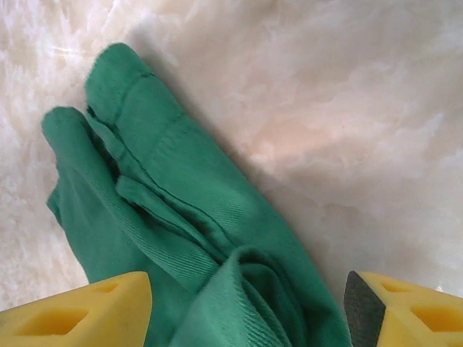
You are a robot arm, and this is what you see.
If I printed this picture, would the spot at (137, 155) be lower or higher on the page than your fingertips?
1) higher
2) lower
1)
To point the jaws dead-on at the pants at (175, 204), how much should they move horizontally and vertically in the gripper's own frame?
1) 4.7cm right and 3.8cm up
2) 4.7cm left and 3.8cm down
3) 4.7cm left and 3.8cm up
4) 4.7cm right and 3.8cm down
2)
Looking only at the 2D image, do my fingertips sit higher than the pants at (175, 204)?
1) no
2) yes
1)
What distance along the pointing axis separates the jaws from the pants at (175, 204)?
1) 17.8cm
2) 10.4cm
2)
